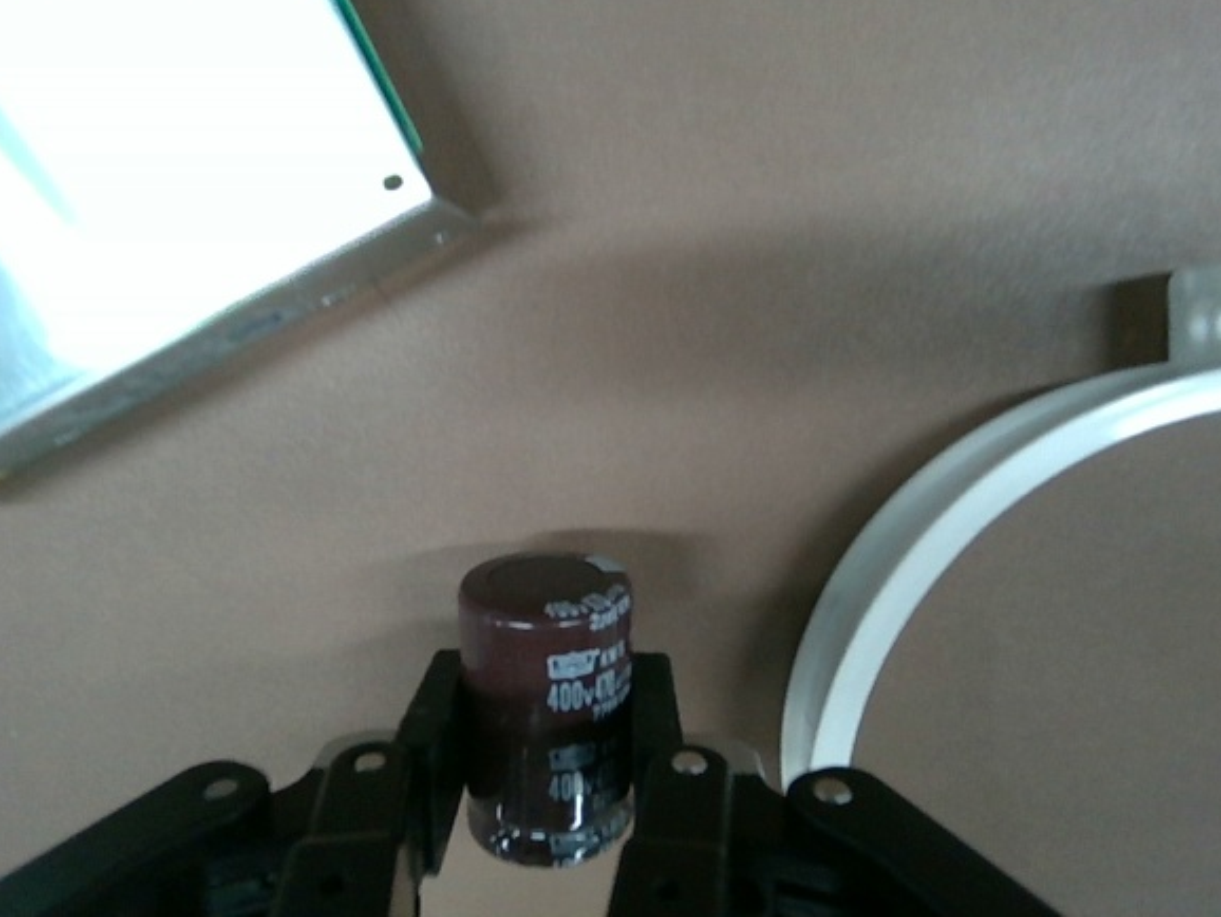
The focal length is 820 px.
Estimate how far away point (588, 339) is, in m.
0.166
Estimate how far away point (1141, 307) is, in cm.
16.2
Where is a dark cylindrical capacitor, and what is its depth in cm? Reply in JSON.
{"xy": [543, 620], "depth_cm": 12.9}
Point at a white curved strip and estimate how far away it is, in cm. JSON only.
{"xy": [938, 514], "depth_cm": 14.8}
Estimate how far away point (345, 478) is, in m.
0.171
